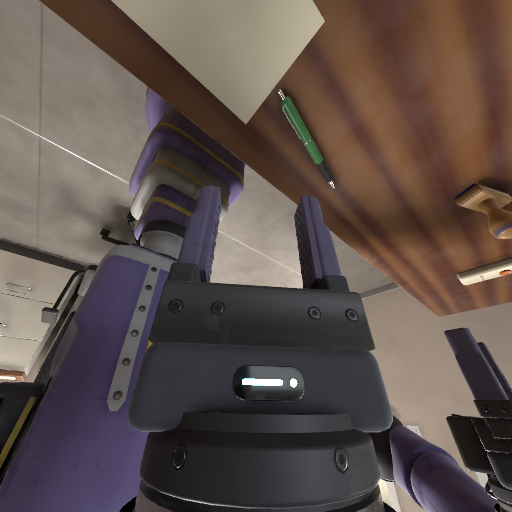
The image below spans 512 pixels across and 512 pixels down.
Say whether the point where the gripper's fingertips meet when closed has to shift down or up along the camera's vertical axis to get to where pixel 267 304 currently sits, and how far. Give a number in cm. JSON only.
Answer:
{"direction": "down", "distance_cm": 4.8}

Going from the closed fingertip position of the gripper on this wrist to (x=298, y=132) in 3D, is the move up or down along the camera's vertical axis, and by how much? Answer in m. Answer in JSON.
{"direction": "up", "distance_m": 0.101}

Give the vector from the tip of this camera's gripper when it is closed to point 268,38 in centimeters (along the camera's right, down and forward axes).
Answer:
(0.8, -14.8, 4.8)

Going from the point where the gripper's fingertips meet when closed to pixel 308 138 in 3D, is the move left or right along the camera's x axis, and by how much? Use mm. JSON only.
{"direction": "right", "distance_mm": 56}

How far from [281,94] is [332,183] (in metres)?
0.124

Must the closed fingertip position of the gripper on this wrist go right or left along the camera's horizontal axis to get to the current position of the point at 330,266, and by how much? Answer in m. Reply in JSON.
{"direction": "right", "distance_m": 0.031}

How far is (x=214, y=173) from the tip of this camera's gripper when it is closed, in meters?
0.467

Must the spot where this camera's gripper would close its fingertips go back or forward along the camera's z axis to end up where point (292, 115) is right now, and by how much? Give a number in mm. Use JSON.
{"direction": "forward", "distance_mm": 86}

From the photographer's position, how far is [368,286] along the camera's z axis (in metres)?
2.142

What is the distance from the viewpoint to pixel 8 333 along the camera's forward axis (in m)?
1.402

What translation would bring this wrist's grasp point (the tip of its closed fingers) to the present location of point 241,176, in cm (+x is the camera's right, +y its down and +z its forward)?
(-4.3, -19.0, 46.1)

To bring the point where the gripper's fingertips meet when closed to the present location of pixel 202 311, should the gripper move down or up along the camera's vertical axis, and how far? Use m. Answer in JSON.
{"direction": "down", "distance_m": 0.050}

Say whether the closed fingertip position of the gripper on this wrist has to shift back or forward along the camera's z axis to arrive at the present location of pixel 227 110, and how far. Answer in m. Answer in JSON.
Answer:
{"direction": "forward", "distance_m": 0.092}

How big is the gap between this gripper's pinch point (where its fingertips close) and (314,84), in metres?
0.159

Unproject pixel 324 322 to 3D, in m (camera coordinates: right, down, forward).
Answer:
(0.022, 0.021, 0.068)

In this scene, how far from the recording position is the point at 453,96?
8.09 inches

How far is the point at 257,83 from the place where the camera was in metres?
0.199

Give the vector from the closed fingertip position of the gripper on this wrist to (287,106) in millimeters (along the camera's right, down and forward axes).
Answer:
(29, -114, 80)
